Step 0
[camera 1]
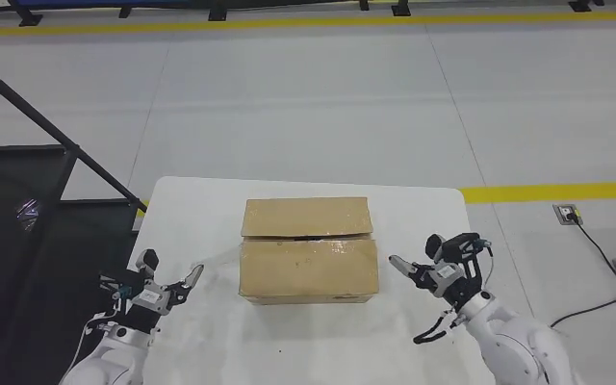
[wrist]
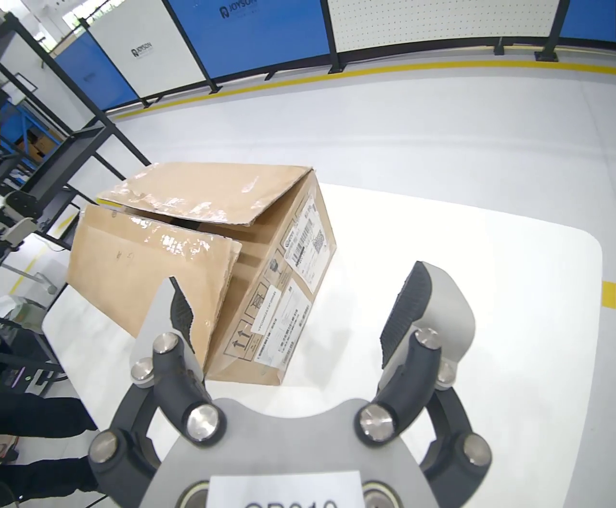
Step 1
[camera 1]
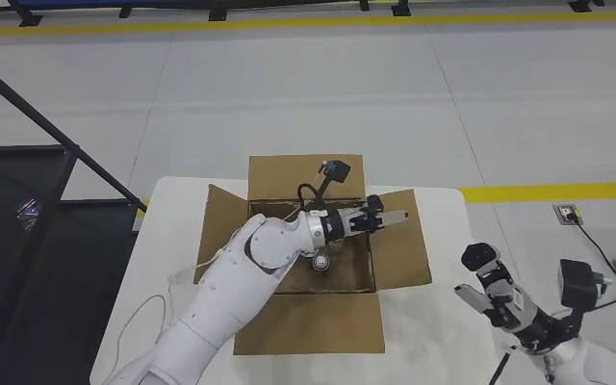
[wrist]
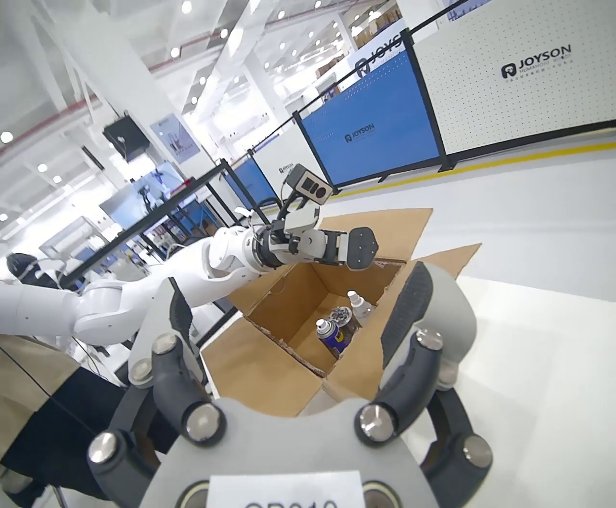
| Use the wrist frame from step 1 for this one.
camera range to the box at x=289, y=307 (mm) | 613 |
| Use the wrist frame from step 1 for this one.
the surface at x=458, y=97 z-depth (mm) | 1724 |
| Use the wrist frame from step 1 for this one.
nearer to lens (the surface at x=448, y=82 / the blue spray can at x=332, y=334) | blue spray can at x=332, y=334 |
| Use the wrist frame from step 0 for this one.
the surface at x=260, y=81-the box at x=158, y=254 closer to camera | box at x=158, y=254 |
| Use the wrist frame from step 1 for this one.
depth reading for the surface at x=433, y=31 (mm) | 1577 |
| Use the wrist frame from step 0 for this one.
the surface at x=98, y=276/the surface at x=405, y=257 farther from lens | surface at x=405, y=257 |
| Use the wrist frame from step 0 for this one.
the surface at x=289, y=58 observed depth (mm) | 2093 |
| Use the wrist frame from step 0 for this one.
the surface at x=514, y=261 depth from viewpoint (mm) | 290 |
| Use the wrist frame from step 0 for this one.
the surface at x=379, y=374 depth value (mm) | 282 |
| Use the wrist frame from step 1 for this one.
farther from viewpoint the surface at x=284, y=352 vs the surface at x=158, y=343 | surface at x=284, y=352 |
